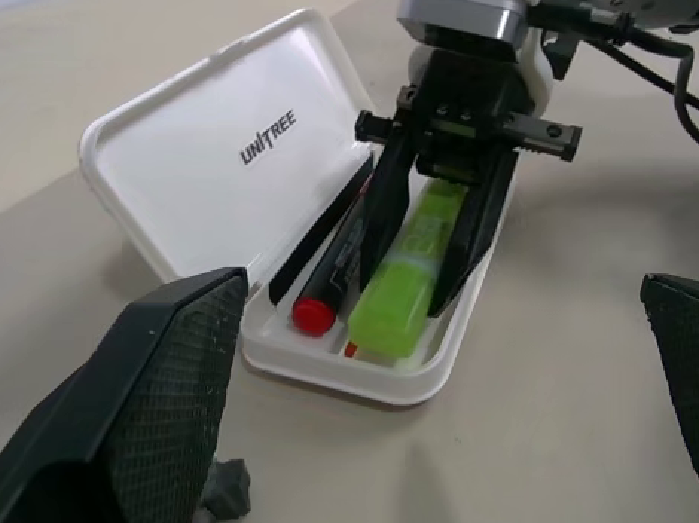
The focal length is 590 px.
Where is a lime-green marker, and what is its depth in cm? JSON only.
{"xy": [385, 323], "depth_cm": 21.4}
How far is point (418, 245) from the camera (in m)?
0.242
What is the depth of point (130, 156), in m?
0.206
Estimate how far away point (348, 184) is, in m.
0.304
